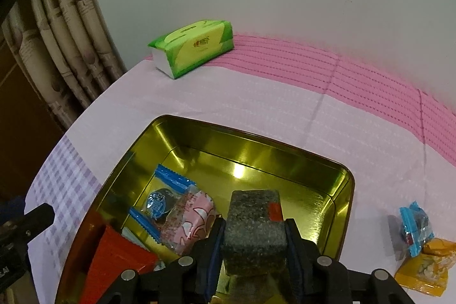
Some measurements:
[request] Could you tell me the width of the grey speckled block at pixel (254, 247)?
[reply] 3.1 cm
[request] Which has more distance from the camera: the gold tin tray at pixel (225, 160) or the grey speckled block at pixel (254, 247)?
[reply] The gold tin tray
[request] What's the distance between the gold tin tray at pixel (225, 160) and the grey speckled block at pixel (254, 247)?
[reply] 10.7 cm
